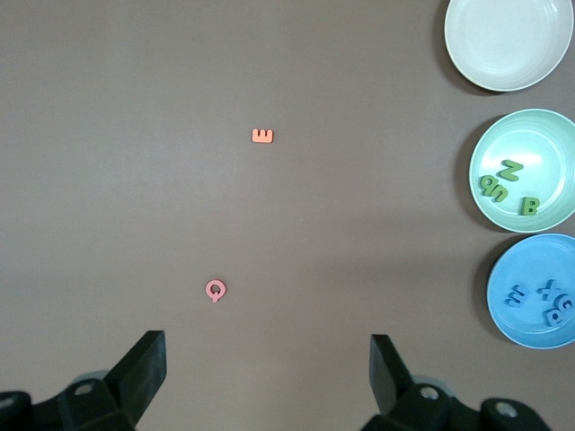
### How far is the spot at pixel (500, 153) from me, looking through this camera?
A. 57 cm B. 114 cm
A.

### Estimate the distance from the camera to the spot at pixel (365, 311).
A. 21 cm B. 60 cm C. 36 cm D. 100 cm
B.

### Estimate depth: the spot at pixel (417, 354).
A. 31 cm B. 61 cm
B.

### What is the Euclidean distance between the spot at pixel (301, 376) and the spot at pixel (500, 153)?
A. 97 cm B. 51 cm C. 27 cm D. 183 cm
B.

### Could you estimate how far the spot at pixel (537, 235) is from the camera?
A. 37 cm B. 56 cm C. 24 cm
B.

